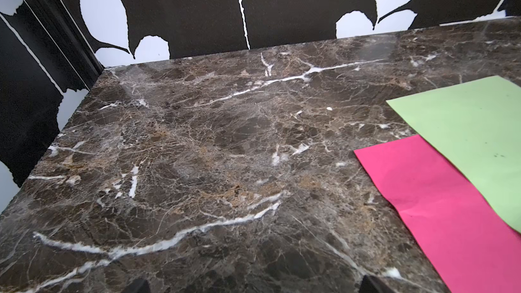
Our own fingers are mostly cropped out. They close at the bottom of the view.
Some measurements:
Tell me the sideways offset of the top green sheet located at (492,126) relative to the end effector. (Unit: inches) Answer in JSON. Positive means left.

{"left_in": -9.6}

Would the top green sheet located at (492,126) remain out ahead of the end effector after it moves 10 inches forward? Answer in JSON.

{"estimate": false}

